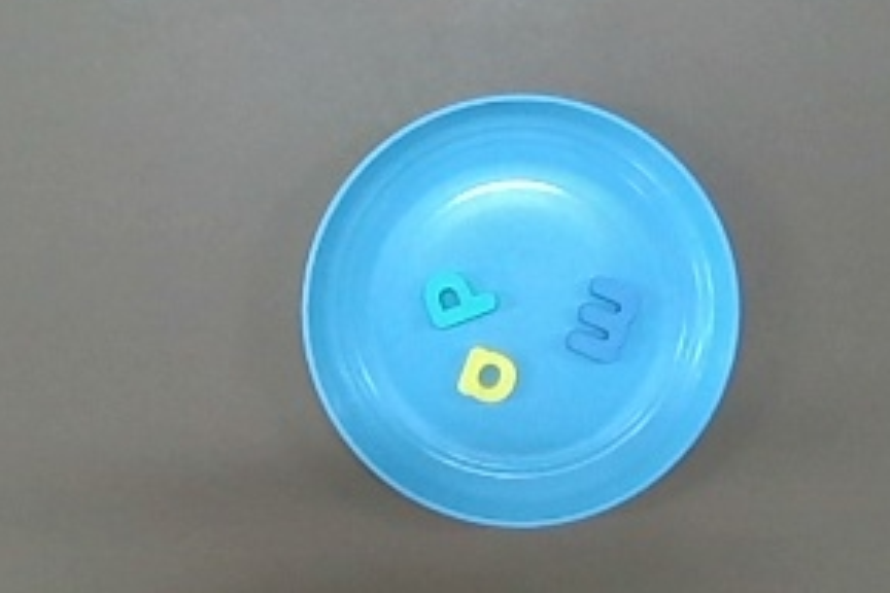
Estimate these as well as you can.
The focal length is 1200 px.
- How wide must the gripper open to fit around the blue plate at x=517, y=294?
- 7.7 inches.
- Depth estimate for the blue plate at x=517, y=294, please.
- 22.0 inches.
